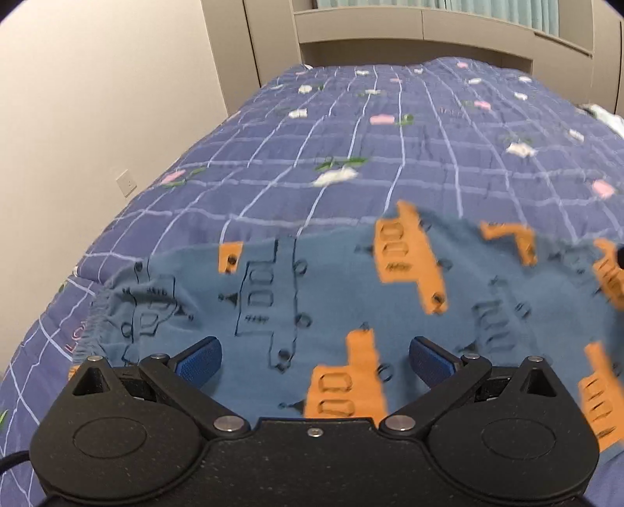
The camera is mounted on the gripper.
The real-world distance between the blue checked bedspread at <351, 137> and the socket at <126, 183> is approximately 1132 millimetres.
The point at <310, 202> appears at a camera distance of 284 millimetres.
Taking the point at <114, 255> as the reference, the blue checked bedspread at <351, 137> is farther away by 132 millimetres.
